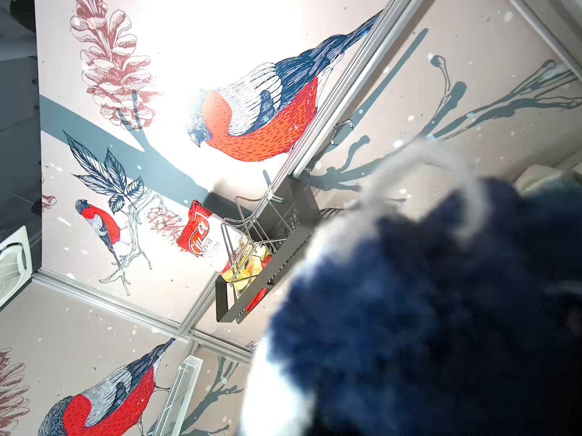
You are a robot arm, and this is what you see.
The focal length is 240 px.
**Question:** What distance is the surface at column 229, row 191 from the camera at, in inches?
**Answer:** 24.2 in

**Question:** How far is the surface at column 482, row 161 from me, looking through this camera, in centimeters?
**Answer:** 53.2 cm

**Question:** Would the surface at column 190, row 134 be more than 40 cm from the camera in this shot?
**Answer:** Yes

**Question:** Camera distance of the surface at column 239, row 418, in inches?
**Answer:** 2.4 in

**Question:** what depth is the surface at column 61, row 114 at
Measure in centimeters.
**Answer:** 51.1 cm

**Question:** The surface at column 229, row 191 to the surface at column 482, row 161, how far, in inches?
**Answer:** 22.3 in

